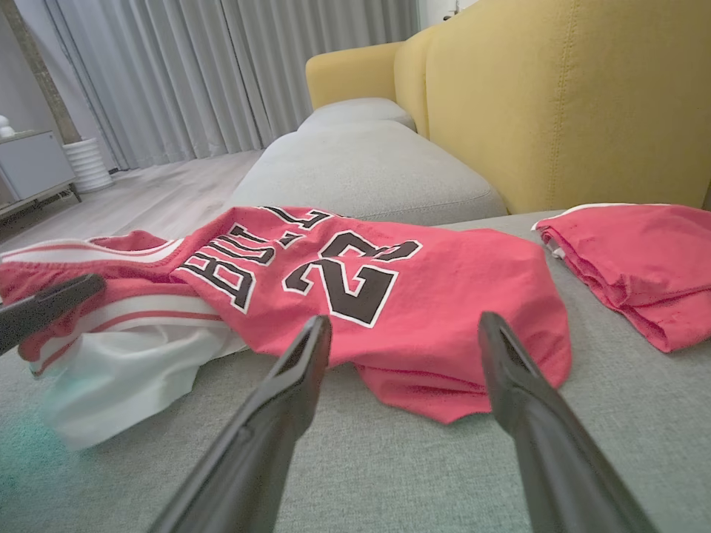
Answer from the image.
**Question:** the camera and the mustard-yellow upholstered backrest at [577, 96] less than 20 cm apart?
**Answer:** Nope.

**Question:** Order the spot at pixel [550, 363] and the spot at pixel [609, 267] by distance to the camera: which is closest?
**Answer:** The spot at pixel [550, 363].

**Question:** Please tell me the depth of the spot at pixel [189, 399] as seen from the camera. A rough figure will do.
**Answer:** Approx. 24 cm.

